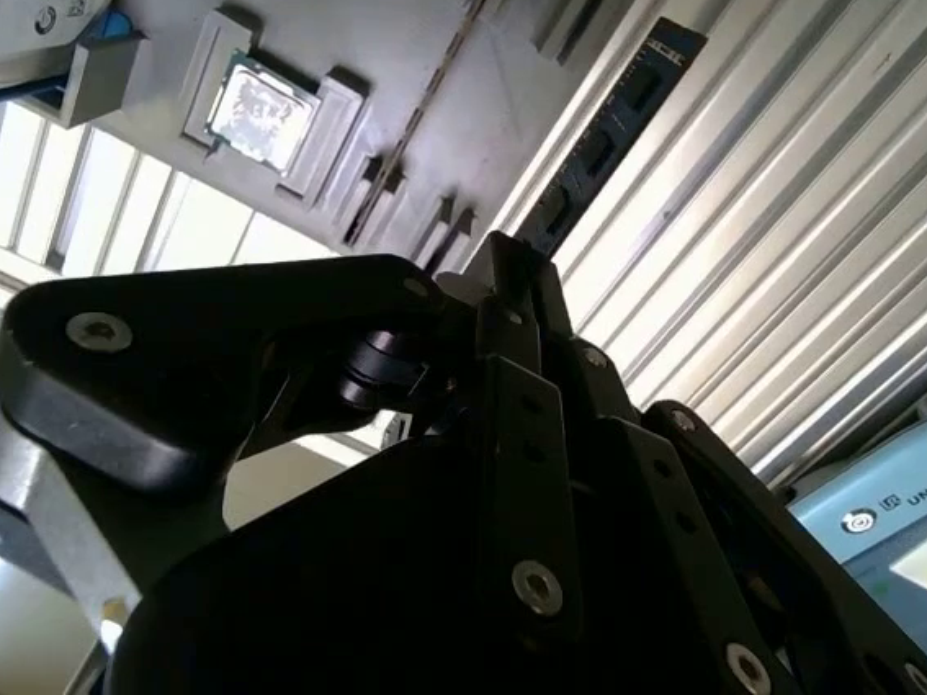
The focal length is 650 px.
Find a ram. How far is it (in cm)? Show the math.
Location: (615, 125)
Edge pixels: (535, 248), (683, 28)
Size in the image = √((683 − 535)² + (248 − 28)²) = 265 px
Real size ≈ 5.7 cm
Depth = focal length × real size ÷ size in the image = 650 × 5.7 ÷ 265 = 14.0 cm
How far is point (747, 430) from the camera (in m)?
0.351
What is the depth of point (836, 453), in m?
0.357
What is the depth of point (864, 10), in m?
0.248
